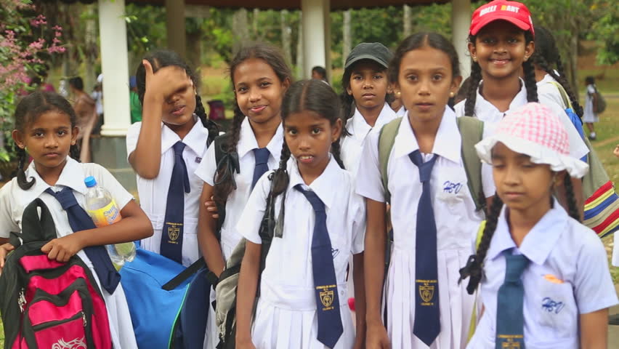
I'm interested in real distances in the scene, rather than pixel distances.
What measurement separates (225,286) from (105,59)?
26.5 feet

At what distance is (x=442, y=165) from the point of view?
2.68 meters

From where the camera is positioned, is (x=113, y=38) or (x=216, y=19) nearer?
(x=113, y=38)

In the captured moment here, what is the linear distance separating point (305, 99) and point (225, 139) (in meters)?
0.61

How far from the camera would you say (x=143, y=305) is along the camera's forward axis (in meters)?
3.30

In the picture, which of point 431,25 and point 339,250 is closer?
point 339,250

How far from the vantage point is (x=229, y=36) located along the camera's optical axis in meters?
27.3

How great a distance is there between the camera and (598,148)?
51.1 ft

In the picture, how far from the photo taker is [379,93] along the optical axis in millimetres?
3969

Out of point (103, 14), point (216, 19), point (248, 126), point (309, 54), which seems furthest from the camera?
point (216, 19)

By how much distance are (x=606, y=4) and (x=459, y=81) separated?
74.6 feet

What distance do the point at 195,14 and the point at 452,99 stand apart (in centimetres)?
1345

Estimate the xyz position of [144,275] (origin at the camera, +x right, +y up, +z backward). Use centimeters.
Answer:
(-72, -44, -333)

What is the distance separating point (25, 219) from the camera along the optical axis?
2.97m

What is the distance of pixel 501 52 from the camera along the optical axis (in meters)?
3.22

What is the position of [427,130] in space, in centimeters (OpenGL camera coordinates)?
(43, 16, -277)

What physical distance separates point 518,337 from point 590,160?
138cm

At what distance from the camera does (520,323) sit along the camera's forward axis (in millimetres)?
2225

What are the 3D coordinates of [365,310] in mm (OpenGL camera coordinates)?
(210, -514, -2859)

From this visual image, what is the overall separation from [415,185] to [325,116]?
0.45m

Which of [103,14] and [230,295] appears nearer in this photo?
[230,295]

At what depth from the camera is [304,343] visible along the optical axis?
9.06ft

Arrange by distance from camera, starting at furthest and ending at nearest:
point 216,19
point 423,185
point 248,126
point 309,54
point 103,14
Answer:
1. point 216,19
2. point 309,54
3. point 103,14
4. point 248,126
5. point 423,185
